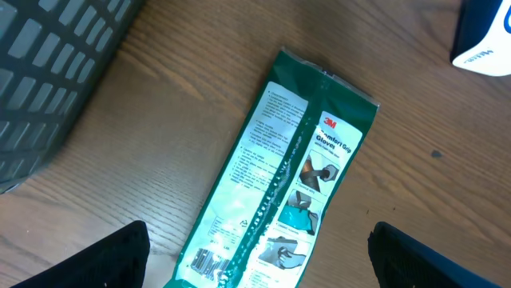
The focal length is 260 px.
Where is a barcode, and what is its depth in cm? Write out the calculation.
Position in the image: (210, 264)
Endpoints: (195, 257), (223, 271)
Apparent size = sqrt((223 - 195)**2 + (271 - 257)**2) = 31 px
True size ~ 3.4 cm
Depth = focal length * true size / apparent size = 260 * 3.4 / 31 = 28.5 cm
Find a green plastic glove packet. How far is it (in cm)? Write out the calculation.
Position in the image: (247, 250)
Endpoints: (223, 167), (323, 216)
Apparent size = sqrt((323 - 223)**2 + (216 - 167)**2) = 111 px
True size ~ 13.0 cm
Depth = focal length * true size / apparent size = 260 * 13.0 / 111 = 30.5 cm
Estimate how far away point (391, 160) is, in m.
0.349
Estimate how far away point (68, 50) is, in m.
0.210
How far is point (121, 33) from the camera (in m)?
0.292
